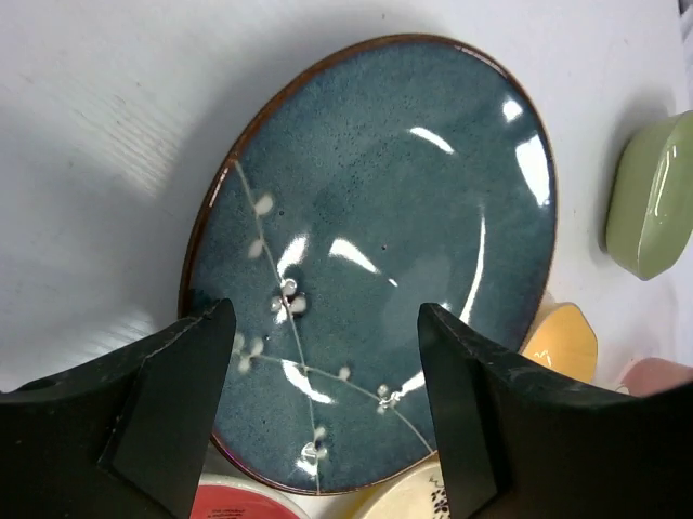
Determine how far the end effector tips are from the teal round plate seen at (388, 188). I need it in cm. No need to be exact. Answer in a sentence.

The gap between the jaw tips and the teal round plate is about 8 cm.

